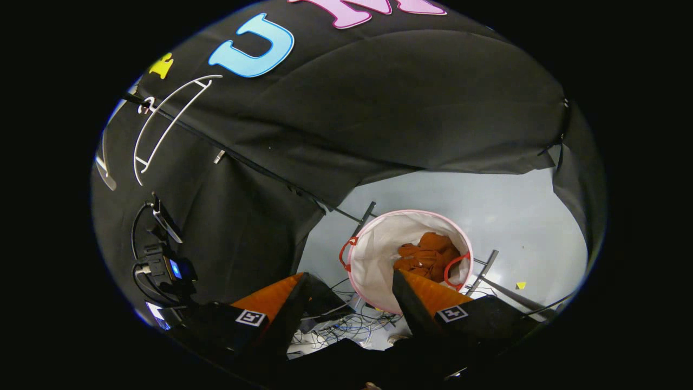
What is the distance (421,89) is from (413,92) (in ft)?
0.098

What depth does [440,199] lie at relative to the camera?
0.871 metres

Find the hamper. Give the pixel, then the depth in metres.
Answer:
[379, 254], 0.697 metres

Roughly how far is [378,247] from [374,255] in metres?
0.042

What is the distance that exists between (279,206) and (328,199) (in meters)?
0.369

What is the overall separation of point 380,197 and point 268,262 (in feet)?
3.152

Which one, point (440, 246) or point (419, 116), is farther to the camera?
point (440, 246)

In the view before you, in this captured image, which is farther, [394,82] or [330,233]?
[330,233]

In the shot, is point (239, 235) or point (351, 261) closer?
point (351, 261)

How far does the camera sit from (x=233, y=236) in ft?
2.769

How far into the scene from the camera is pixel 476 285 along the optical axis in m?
0.555

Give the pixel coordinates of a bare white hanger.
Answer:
[162, 122]

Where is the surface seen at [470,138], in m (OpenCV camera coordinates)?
(0.522, -0.297, 0.560)

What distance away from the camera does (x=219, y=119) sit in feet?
1.823

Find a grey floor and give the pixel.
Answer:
[520,216]

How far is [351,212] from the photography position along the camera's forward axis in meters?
1.276

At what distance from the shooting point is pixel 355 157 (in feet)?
2.851

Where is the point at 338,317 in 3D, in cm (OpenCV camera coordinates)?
(-5.1, 67.3, 67.9)

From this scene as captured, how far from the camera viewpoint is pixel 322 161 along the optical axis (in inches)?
36.32

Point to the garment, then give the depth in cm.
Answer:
[427,255], 69.5 cm

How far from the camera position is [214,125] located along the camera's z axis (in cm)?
58.8
